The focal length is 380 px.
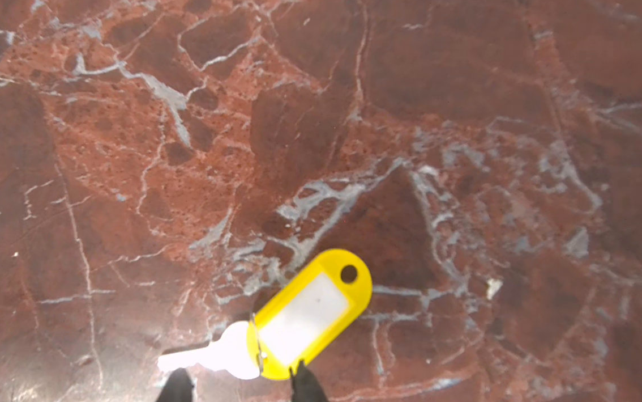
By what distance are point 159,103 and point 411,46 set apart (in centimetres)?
8.9

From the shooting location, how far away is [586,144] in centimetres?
14.4

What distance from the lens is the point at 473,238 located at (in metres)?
0.142

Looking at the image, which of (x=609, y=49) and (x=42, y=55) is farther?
(x=609, y=49)

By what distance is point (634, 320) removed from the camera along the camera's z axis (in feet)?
0.489

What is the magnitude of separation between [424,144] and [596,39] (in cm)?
6.2

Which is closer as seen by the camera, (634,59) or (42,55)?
(42,55)

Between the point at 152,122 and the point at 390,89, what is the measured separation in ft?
0.276

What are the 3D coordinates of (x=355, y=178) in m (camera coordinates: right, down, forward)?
(0.010, -0.008, 0.136)

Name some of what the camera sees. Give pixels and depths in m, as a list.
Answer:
- keys (218, 356): 0.134 m
- yellow tag (313, 312): 0.132 m

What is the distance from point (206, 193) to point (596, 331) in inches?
5.22

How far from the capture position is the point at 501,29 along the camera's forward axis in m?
0.139

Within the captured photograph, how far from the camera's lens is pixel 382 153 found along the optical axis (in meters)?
0.137

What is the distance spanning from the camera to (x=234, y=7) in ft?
0.420

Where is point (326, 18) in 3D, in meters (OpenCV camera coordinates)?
(0.001, -0.060, 0.132)

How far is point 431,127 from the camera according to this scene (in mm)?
138

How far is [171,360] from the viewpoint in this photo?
0.432 feet
